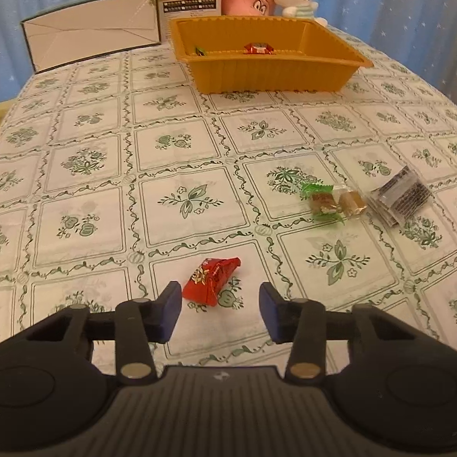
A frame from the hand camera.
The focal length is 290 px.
Looking at this picture, how long is the red snack packet? Use meters. Answer: Approx. 0.04m.
The orange tray and the red snack packet: which one is nearer to the camera? Answer: The red snack packet.
I'm wondering whether the red snack packet is less wide than 0.01m. (Y/N) Answer: N.
For the log: distance between the red snack packet located at (212, 285) and the orange tray located at (267, 74)? Use meters. Answer: Approx. 0.29m.
